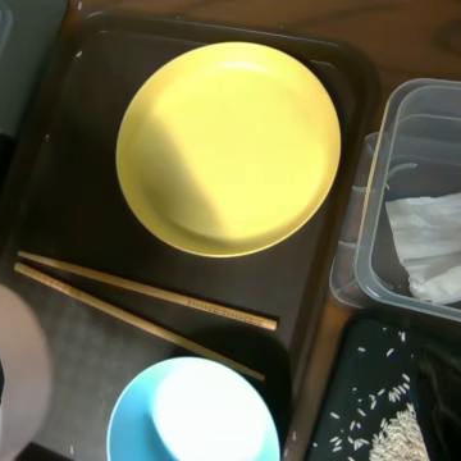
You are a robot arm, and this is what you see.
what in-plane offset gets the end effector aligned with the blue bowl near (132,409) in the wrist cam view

5.3 cm left; 18.1 cm down

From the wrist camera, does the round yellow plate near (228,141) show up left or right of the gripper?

Right

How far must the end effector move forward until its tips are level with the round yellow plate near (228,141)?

About 28.9 cm

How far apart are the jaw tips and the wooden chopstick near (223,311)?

About 24.6 cm

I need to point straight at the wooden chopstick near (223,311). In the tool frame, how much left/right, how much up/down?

1.7 cm right; 13.0 cm down

